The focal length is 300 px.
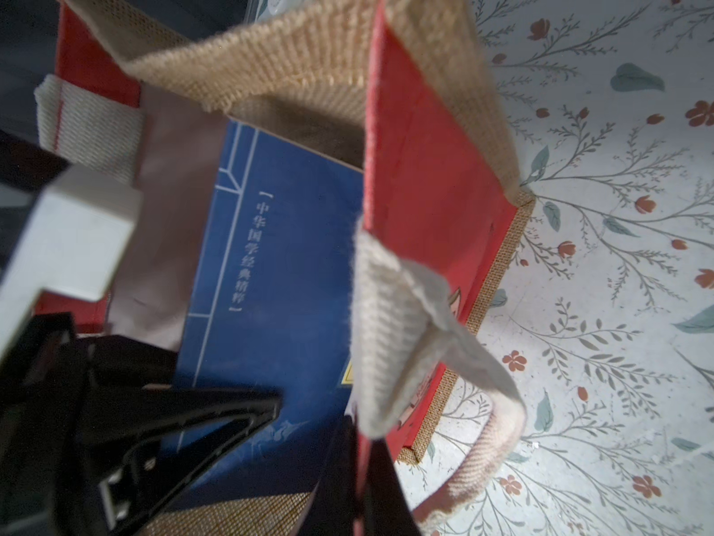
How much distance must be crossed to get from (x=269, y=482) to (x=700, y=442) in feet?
0.900

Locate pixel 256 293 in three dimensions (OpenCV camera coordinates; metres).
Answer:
(-0.043, 0.010, 0.129)

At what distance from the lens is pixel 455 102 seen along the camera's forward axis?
0.075 meters

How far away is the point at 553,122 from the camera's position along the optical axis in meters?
0.238

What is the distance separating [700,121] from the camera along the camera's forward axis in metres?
0.194

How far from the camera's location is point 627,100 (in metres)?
0.214

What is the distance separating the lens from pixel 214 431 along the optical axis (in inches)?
5.32

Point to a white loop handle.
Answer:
(410, 325)

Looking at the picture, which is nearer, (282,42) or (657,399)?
(282,42)

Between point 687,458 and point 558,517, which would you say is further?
point 558,517

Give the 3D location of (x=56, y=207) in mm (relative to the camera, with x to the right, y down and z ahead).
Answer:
(-66, -13, 68)

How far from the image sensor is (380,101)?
0.053 meters

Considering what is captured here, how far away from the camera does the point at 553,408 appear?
23.7 centimetres

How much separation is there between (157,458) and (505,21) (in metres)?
0.370

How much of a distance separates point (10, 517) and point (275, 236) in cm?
10.1

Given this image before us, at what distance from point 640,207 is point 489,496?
0.811ft

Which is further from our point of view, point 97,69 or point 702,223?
point 702,223

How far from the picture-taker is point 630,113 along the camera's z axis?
0.698 ft
